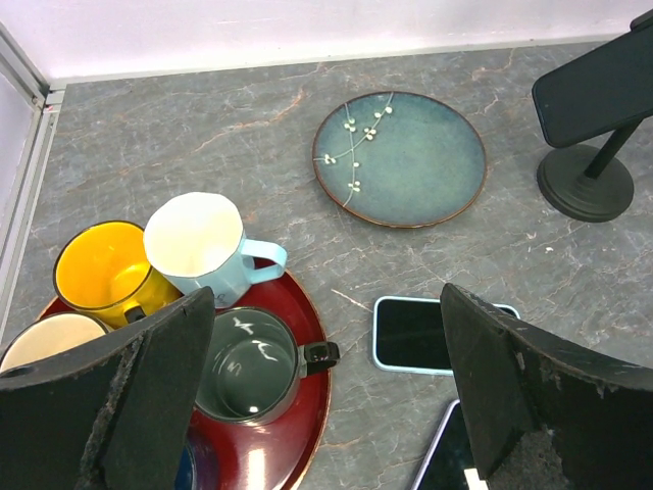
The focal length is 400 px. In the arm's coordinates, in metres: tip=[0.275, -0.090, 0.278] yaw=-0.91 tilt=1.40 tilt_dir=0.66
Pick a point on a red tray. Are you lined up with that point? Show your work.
Red tray: at (268, 456)
Going straight down, the gripper lands at: (328, 401)
Gap right in the picture ~ -0.054 m
Gap up in the picture ~ -0.043 m
Picture right, in the arm's axes = (cos(yaw), sin(yaw)) = (cos(-0.91), sin(-0.91)) = (0.614, -0.790)
Picture up, in the arm's axes = (-sin(yaw), cos(yaw)) = (0.790, 0.614)
Move = gap right * picture right + gap up * picture up = -0.054 * (0.614, -0.790) + (-0.043) * (0.790, 0.614) = (-0.067, 0.016) m
Goal = tip + move = (0.275, -0.090) + (-0.067, 0.016) = (0.208, -0.074) m
Distance to move = sqrt((-0.067)**2 + 0.016**2) = 0.069 m
Lined up (within 0.02 m)? 0.069 >= 0.02, so no
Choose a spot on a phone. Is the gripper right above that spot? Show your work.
Phone: at (409, 344)
Going straight down, the gripper lands at: (328, 401)
Gap right in the picture ~ 0.079 m
Gap up in the picture ~ 0.056 m
Picture right, in the arm's axes = (cos(yaw), sin(yaw)) = (cos(-0.91), sin(-0.91)) = (0.614, -0.790)
Picture up, in the arm's axes = (-sin(yaw), cos(yaw)) = (0.790, 0.614)
Move = gap right * picture right + gap up * picture up = 0.079 * (0.614, -0.790) + 0.056 * (0.790, 0.614) = (0.093, -0.028) m
Goal = tip + move = (0.275, -0.090) + (0.093, -0.028) = (0.368, -0.118) m
Distance to move = sqrt(0.093**2 + (-0.028)**2) = 0.097 m
Lined up (within 0.02 m)? 0.097 >= 0.02, so no
